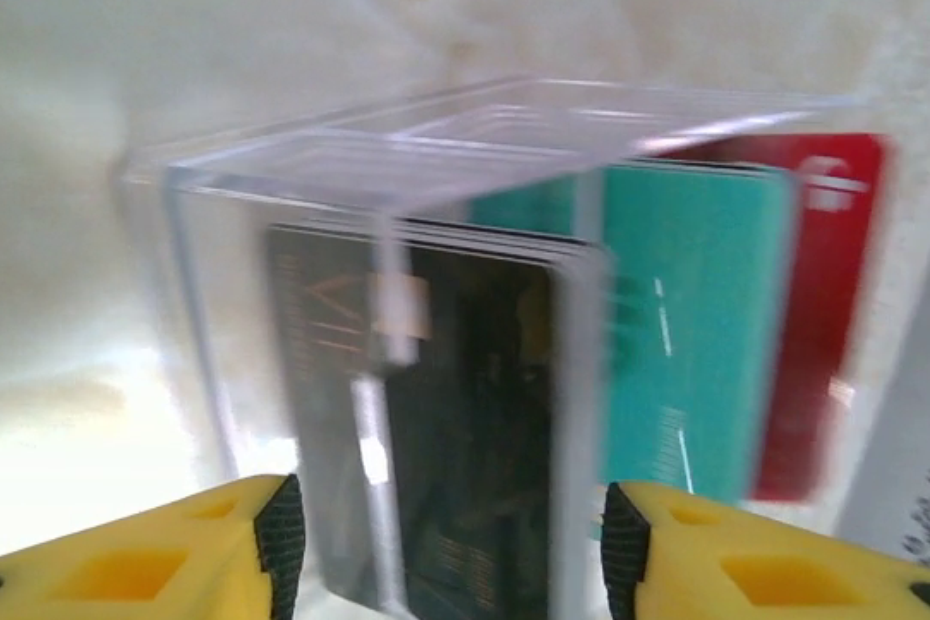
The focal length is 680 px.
Q1. Listing the teal-green card near column 697, row 234 and the red card near column 839, row 165 by position from left to right, someone accidentally reversed the order. Which ended up first, the red card near column 839, row 165 or the teal-green card near column 697, row 234?
A. the teal-green card B. the red card
A1. B

Q2. Turn this photo 90° to the right: does the teal-green card near column 697, row 234 end up above or below the red card near column 839, row 165?
A. below B. above
A2. B

